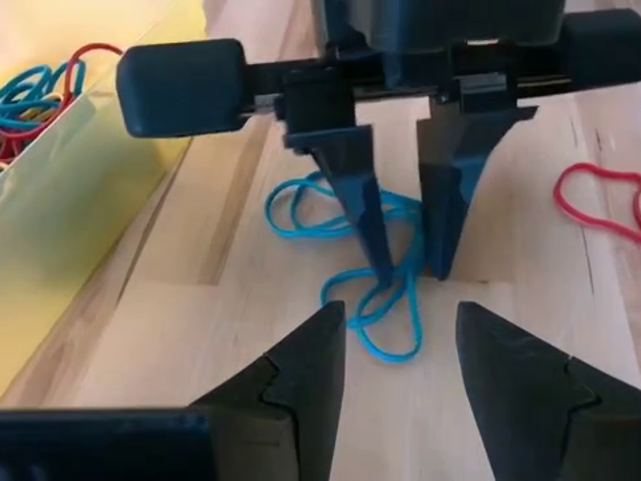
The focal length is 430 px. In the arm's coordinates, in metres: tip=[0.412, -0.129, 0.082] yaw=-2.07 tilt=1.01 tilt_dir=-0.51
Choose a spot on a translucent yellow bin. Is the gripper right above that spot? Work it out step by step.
Translucent yellow bin: pixel (22, 247)
Where the gripper would land: (387, 406)
Gap right in the image ≈ -0.139 m
Gap up in the image ≈ 0.046 m
Image right, in the arm's axes = (cos(yaw), sin(yaw)) = (cos(-2.07), sin(-2.07)) = (-0.479, -0.878)
Image up, in the arm's axes = (-sin(yaw), cos(yaw)) = (0.878, -0.479)
Move = gap right · image right + gap up · image up = -0.139 · (-0.479, -0.878) + 0.046 · (0.878, -0.479) = (0.107, 0.100) m
New position = tip + move = (0.412, -0.129) + (0.107, 0.100) = (0.519, -0.029) m
Length of the move = √(0.107² + 0.100²) = 0.146 m
Lined up (within 0.02 m)? 0.146 ≥ 0.02, so no
